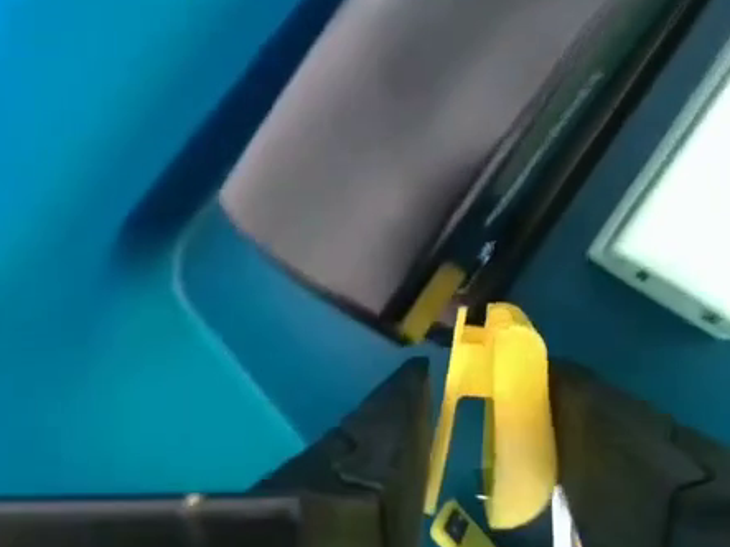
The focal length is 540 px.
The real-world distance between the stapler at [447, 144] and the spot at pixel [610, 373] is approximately 7.0 cm.
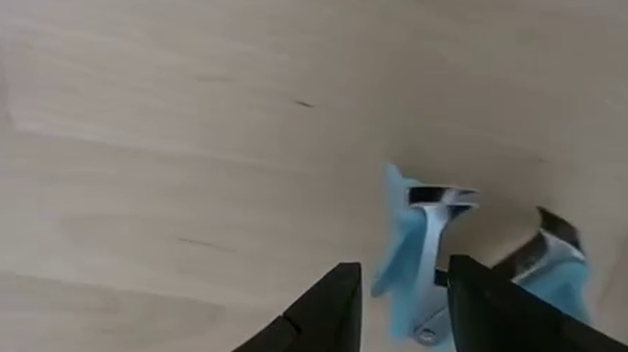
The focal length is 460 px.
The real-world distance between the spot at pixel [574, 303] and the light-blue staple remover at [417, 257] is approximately 3.9 cm.
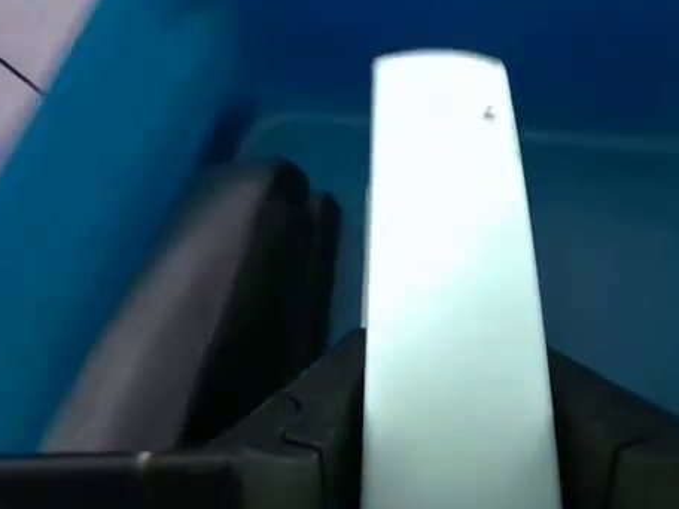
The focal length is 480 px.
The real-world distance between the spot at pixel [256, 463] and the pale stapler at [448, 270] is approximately 4.6 cm.
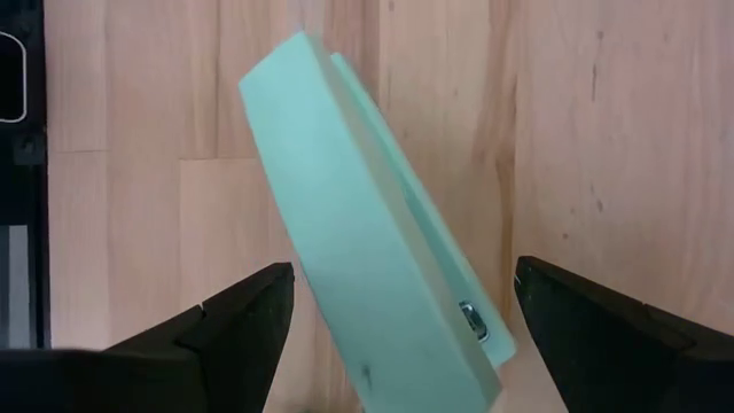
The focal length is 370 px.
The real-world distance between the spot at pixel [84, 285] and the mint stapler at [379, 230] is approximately 17.5 cm.
